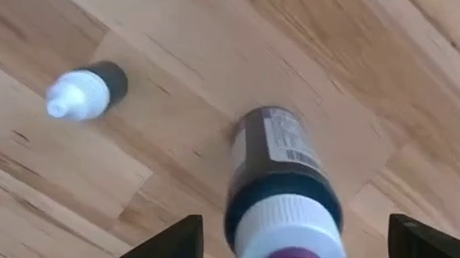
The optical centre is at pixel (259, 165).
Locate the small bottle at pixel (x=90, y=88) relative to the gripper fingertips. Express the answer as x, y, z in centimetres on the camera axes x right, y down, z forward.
(-7.1, -4.6, 2.0)
